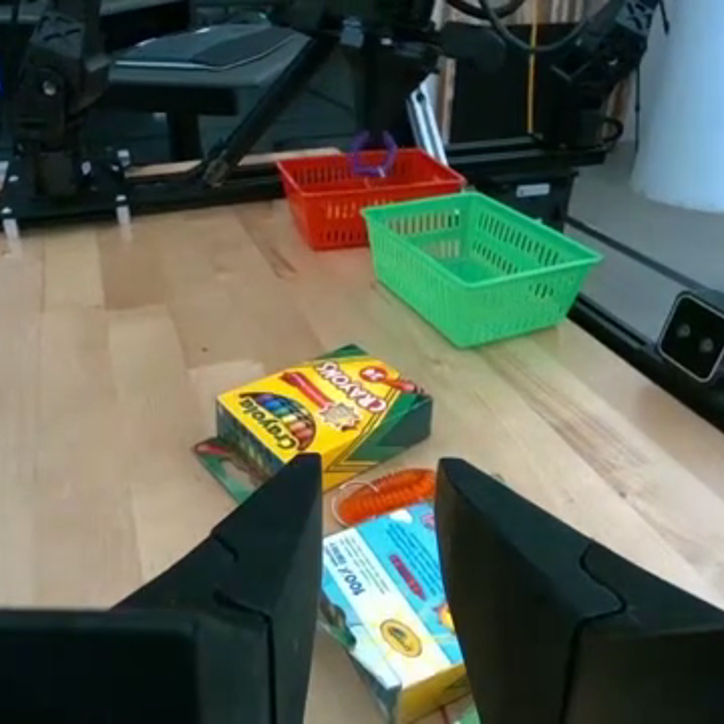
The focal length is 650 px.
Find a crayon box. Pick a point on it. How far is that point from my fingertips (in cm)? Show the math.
Where the fingertips would meet: pixel (372, 482), depth ≈ 11.0 cm
Crayon box: pixel (338, 409), depth ≈ 35.2 cm
Forward = object depth − fingertip depth = 35.2 − 11.0 = 24.2 cm
Right of the fingertips ≈ 0.4 cm
Down from the fingertips ≈ 0.3 cm
Total distance = √(forward² + right² + down²) = √(24.2² + 0.4² + 0.3²) = 24.2 cm
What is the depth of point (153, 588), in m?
0.064
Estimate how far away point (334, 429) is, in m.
0.339
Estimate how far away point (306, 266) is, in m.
0.576
